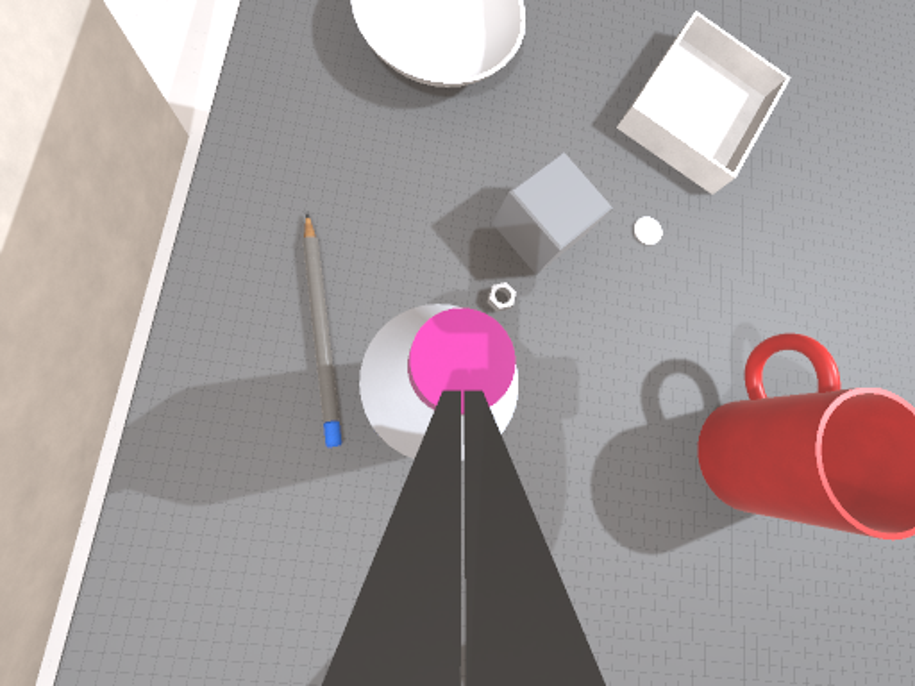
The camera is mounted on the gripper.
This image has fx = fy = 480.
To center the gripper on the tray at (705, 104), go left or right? right
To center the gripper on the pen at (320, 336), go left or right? left
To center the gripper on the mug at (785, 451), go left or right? right
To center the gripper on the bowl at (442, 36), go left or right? left
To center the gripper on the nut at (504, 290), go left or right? right
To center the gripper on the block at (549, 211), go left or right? right
